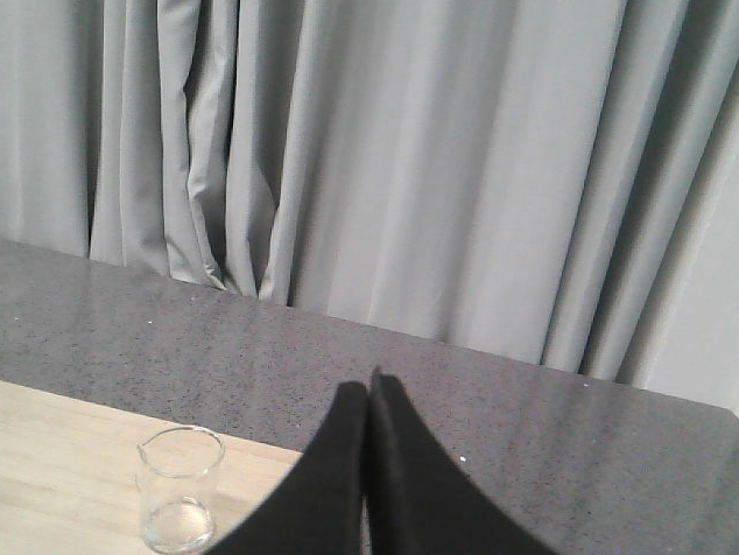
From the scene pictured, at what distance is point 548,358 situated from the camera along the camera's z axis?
0.755 m

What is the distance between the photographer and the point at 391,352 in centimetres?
70.3

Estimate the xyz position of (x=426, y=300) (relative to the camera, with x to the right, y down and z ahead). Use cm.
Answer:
(7.5, 3.0, 75.4)

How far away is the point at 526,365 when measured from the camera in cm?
74.3

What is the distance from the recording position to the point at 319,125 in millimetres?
710

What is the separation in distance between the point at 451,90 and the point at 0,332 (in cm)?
55.1

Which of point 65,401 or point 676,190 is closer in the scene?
point 65,401

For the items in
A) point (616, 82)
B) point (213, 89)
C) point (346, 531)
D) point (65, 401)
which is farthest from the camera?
point (213, 89)

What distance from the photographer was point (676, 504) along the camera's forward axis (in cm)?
52.3

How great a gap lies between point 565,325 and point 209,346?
1.443 feet

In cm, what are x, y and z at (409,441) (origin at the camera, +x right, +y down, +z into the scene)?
(0.6, 2.5, 8.8)

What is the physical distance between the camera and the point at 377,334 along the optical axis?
0.746 meters

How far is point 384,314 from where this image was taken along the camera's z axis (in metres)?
0.766

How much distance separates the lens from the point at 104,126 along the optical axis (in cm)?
73.6

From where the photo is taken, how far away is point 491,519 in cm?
6.9

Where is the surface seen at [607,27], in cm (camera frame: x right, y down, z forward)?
(25.6, -26.8, 61.1)

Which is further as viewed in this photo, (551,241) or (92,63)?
(92,63)

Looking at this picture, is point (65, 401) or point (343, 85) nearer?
point (65, 401)

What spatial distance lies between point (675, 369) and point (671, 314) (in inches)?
2.95

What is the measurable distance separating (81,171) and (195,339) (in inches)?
12.52

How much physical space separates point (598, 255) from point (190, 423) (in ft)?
1.642

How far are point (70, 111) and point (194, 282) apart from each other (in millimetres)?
271

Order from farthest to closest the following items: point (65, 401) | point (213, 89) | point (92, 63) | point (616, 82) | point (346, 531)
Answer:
1. point (92, 63)
2. point (213, 89)
3. point (616, 82)
4. point (65, 401)
5. point (346, 531)
